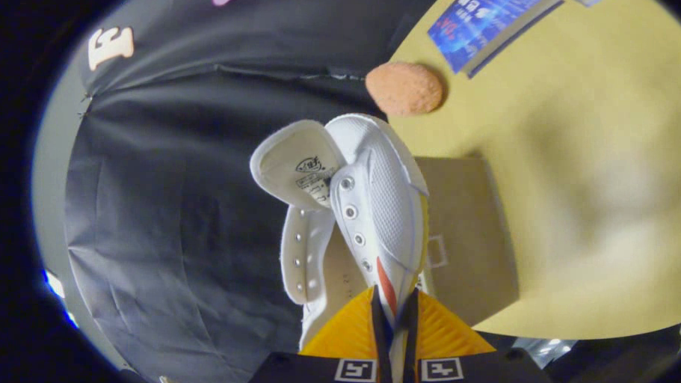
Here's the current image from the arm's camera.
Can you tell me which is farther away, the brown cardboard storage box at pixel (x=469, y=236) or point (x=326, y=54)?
point (x=326, y=54)
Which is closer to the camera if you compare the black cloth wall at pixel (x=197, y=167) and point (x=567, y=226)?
point (x=567, y=226)
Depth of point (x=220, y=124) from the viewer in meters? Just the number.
0.655
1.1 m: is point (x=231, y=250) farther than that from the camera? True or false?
False
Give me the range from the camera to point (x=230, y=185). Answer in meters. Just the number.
0.626
